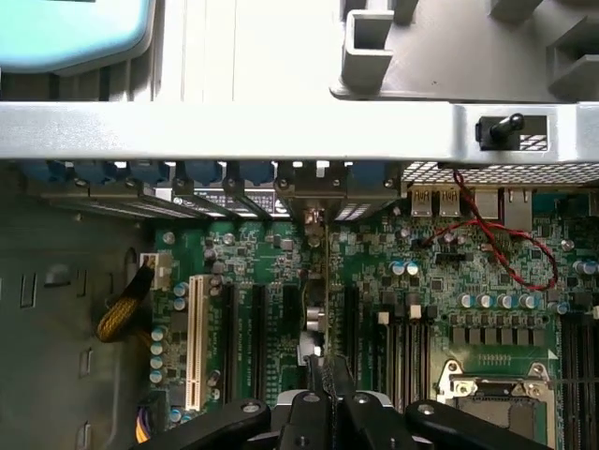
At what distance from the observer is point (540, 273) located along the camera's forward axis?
0.805 feet

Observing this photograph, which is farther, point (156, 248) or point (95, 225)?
point (156, 248)

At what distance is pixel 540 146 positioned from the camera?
101 mm

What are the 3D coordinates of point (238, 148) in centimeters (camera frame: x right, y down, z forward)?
(-1.7, -2.3, 10.3)

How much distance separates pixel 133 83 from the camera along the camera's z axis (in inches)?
10.90

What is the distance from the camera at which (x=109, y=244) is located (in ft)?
0.697

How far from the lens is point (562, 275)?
24.5 centimetres

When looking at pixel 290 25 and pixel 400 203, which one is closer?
pixel 400 203

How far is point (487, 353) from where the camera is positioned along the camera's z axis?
9.58 inches

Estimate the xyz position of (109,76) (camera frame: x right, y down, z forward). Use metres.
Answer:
(-0.144, -0.116, 0.278)

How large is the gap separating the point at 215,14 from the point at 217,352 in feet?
0.820

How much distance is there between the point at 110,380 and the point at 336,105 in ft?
0.677

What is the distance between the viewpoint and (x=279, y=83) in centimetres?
27.9

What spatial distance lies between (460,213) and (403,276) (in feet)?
0.180

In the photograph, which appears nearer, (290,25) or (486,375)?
(486,375)

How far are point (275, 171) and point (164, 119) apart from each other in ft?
0.165

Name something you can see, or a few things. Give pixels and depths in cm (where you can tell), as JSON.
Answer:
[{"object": "gpu", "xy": [314, 280]}, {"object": "CPU socket", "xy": [486, 397], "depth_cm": 23.9}, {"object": "red wire", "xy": [505, 254]}]

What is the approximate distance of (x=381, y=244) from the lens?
251 millimetres
